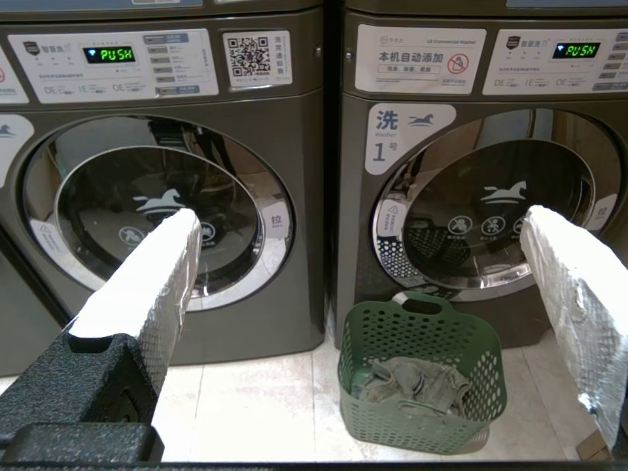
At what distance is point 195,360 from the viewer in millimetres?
1276

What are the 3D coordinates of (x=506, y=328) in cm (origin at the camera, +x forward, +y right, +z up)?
(120.3, 54.7, -26.4)

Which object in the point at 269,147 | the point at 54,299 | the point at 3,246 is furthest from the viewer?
the point at 54,299

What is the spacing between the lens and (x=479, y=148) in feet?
2.553

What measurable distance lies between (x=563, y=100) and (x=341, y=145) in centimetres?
38.7

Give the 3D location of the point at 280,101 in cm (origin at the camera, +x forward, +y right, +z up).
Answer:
(72.3, -5.8, 22.6)

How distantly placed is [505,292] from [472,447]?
0.420 m

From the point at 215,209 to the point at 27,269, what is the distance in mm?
529

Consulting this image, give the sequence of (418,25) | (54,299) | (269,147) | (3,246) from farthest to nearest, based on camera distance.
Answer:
(54,299) → (3,246) → (269,147) → (418,25)

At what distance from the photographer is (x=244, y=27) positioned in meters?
0.628

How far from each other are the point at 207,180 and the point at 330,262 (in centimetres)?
42.9

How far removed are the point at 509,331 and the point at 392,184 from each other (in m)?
0.688

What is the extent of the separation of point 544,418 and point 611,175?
739 mm

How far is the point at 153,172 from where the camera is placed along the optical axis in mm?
810

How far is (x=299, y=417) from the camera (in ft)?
3.909

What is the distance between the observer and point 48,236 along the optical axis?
0.881 metres

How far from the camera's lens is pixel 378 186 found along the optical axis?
0.835 meters

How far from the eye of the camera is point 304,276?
3.489ft

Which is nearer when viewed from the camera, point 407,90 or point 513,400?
point 407,90

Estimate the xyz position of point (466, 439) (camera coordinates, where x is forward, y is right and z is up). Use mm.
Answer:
(1024, 370, -497)

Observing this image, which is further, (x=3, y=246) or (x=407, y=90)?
(x=3, y=246)

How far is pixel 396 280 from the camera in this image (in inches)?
40.68

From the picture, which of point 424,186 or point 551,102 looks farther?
point 424,186
